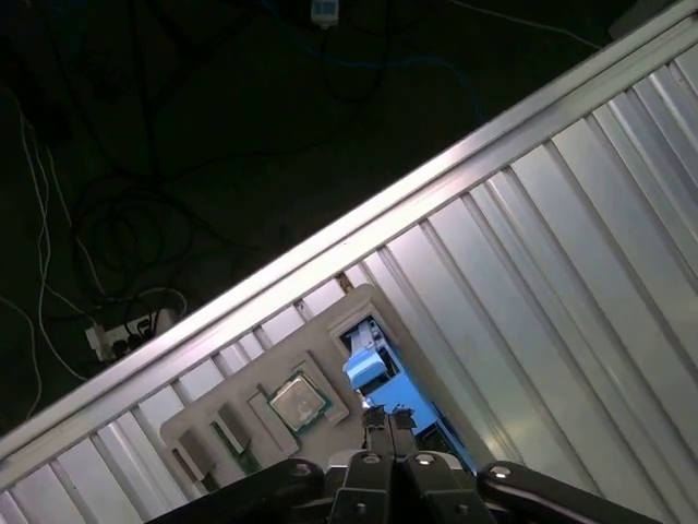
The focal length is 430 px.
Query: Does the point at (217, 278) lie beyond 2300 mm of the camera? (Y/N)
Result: N
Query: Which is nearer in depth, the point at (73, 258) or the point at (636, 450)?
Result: The point at (636, 450)
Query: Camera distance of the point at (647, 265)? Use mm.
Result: 345 mm
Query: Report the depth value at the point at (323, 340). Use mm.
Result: 338 mm
